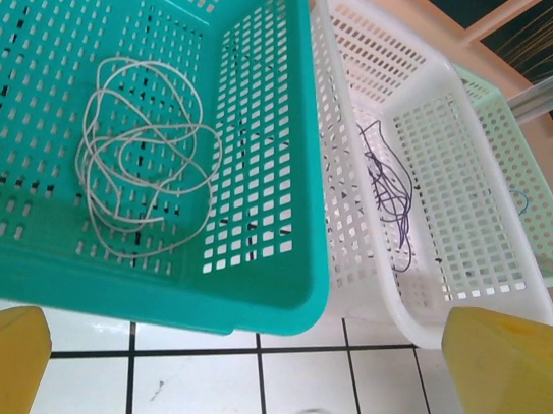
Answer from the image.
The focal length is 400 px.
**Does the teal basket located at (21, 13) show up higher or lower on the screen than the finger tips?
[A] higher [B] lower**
A

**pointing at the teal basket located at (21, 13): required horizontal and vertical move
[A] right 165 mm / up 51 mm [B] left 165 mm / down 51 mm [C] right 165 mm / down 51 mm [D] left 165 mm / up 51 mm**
D

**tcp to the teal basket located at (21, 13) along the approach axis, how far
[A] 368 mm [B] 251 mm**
B

